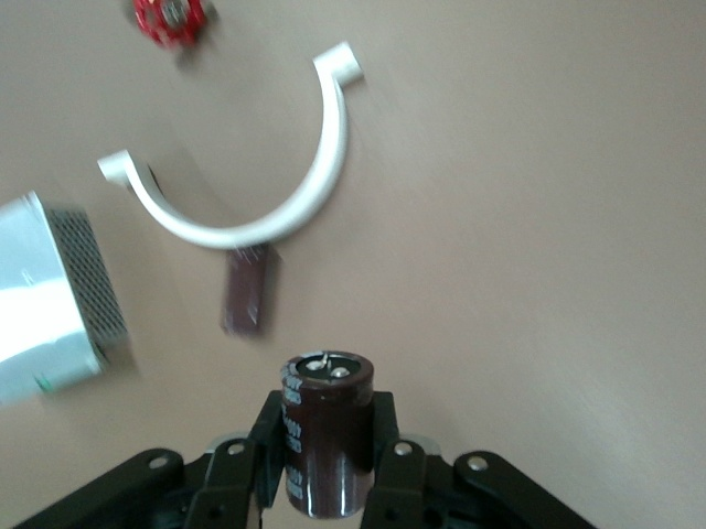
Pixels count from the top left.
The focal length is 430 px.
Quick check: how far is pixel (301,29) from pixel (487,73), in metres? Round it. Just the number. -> 0.13
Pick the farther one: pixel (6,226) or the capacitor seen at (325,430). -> pixel (6,226)
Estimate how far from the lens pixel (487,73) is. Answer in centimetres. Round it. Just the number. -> 28
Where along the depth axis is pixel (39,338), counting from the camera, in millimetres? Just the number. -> 304
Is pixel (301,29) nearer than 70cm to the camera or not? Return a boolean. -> true
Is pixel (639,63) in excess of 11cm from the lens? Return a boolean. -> true
